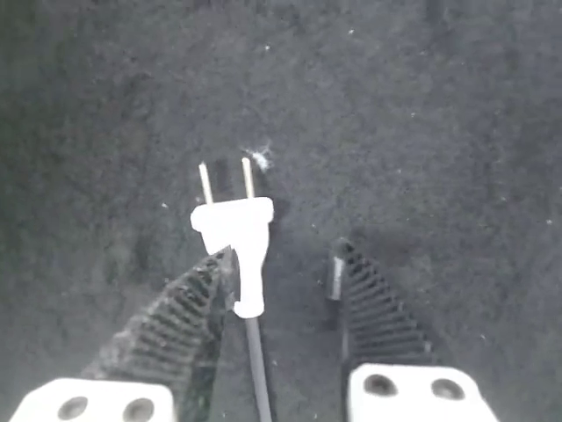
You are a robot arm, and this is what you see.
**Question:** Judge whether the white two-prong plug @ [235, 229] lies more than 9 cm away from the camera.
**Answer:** Yes

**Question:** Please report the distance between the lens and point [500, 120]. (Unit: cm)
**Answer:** 12.7 cm

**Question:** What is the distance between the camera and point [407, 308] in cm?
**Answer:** 9.8 cm

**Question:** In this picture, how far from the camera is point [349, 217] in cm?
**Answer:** 13.1 cm

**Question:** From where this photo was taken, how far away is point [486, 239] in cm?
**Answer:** 13.7 cm

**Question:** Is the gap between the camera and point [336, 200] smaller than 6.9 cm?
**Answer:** No

